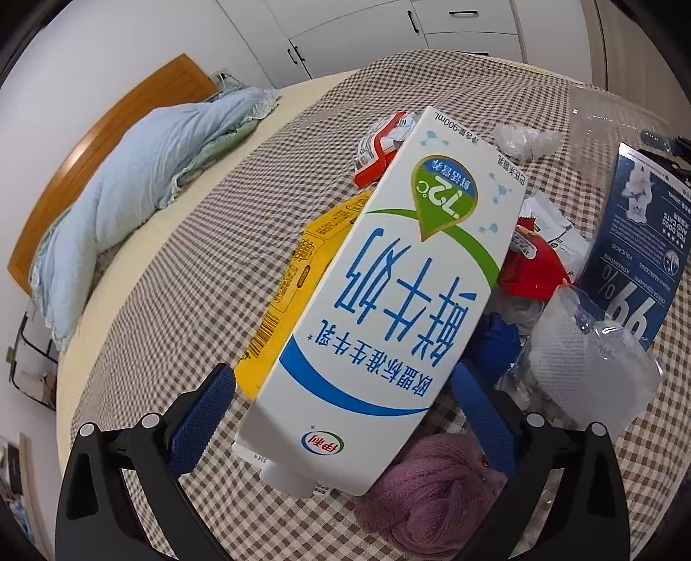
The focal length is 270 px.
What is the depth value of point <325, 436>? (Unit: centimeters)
Roughly 10.7 cm from the viewpoint.
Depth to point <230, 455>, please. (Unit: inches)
Roughly 7.8 in.
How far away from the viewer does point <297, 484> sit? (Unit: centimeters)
Approximately 11.4 cm.
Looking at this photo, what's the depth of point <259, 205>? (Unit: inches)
The depth is 16.2 in.
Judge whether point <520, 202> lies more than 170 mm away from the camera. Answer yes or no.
No.
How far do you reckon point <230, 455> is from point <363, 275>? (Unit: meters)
That's roughly 0.218 m.
